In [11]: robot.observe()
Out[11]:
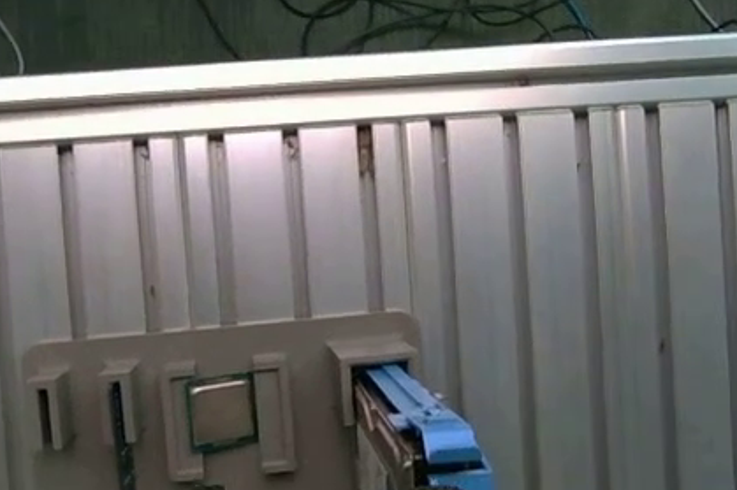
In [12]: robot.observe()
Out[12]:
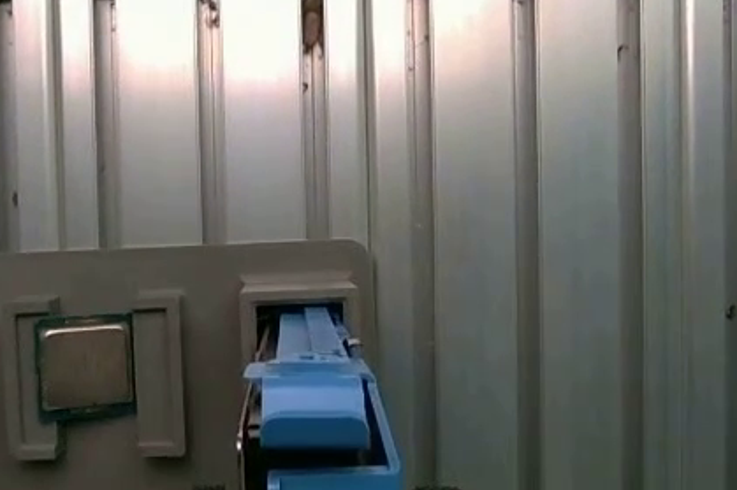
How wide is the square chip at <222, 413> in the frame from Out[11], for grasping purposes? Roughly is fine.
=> 3 cm
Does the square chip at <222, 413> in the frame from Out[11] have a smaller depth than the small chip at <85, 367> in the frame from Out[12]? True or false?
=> False
